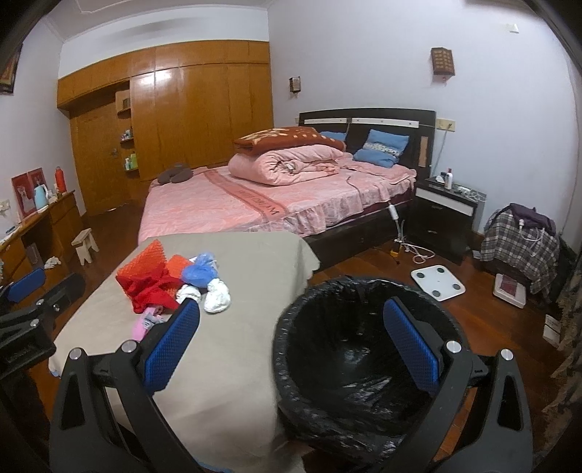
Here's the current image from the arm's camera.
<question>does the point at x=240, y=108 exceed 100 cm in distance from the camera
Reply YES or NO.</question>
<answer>YES</answer>
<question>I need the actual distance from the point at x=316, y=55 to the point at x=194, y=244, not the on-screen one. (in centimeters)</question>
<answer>That's roughly 281 cm.</answer>
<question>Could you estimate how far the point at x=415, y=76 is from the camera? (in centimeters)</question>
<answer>The point at x=415, y=76 sits about 129 cm away.</answer>
